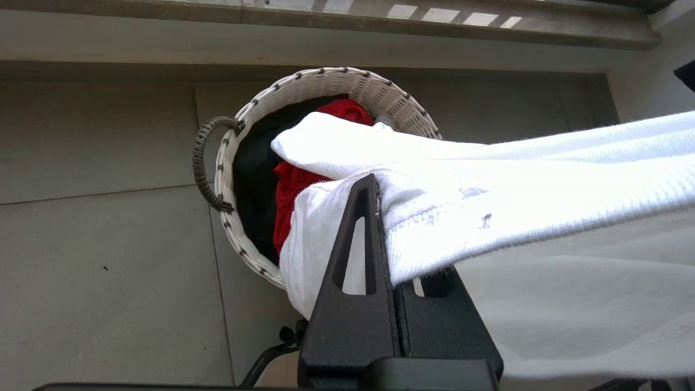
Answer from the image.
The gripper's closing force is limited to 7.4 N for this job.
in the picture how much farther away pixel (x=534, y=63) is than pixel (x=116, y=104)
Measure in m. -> 0.311 meters
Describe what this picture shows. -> A black gripper holds a white piece of fabric over a round white woven basket containing red and black cloth on a tiled floor.
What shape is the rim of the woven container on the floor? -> The rim is round.
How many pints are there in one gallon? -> 8 pints
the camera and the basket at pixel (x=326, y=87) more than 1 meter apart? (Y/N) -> N
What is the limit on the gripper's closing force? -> The closing force is limited to 7.4 N.
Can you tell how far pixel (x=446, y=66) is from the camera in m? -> 1.038 meters
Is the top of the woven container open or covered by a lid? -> Open, with no lid
